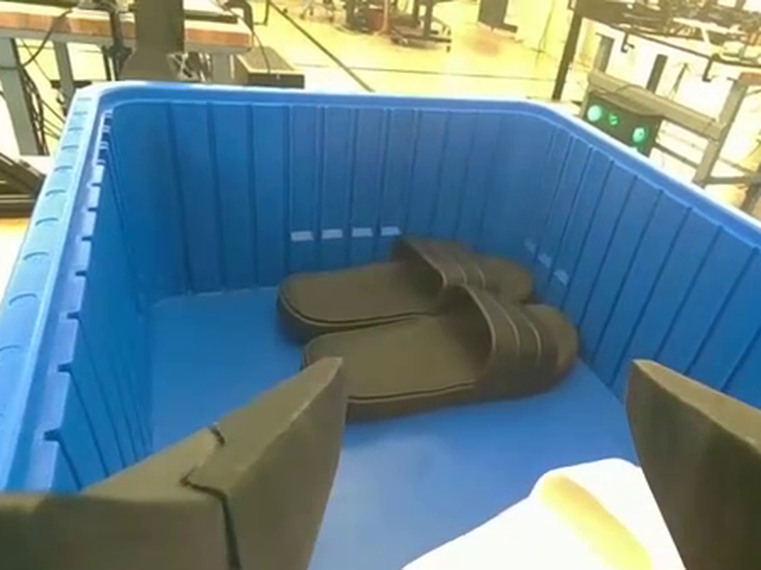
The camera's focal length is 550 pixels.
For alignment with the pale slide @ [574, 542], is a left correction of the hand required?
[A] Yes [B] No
[B] No
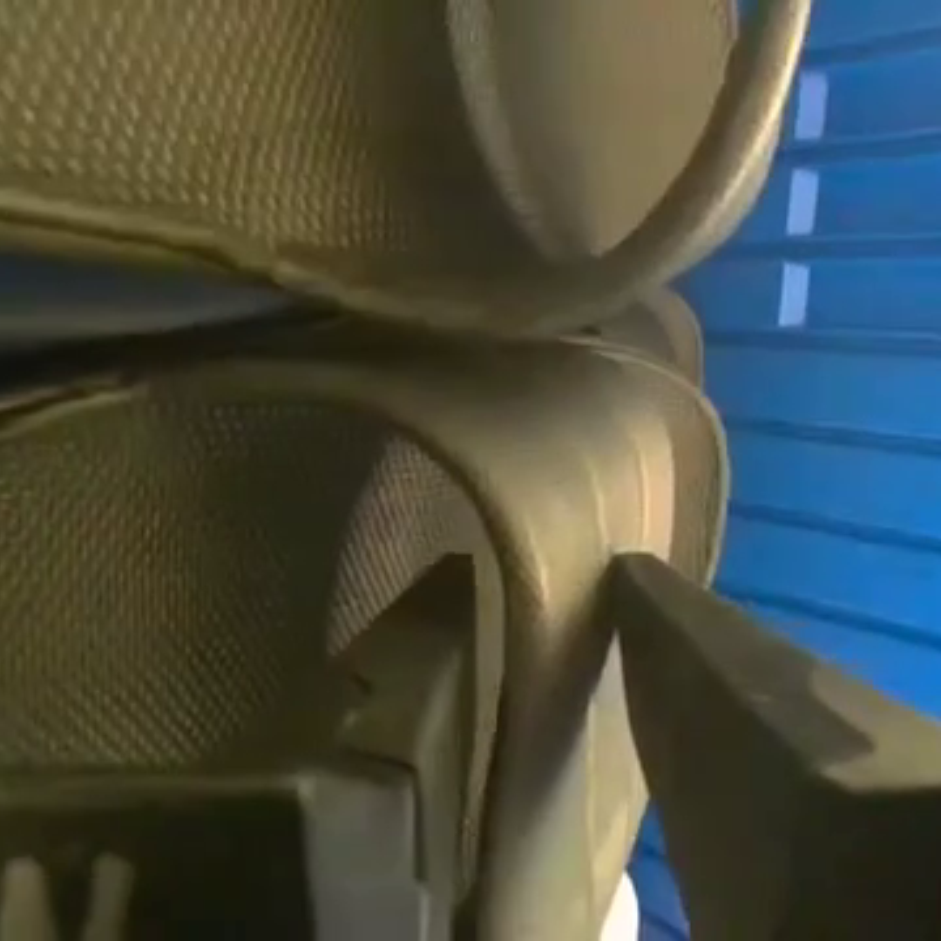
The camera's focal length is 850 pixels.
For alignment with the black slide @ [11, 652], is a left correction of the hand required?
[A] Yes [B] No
[A] Yes
